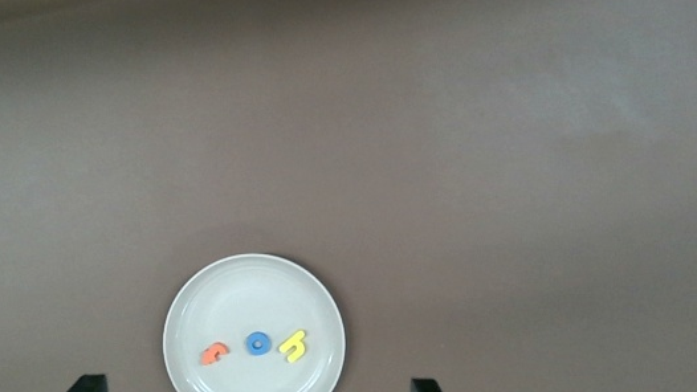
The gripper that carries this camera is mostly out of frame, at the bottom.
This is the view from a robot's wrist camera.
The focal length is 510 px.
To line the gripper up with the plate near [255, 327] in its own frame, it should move 3.3 cm left and 12.8 cm down.
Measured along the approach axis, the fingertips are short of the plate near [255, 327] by 40.2 cm.
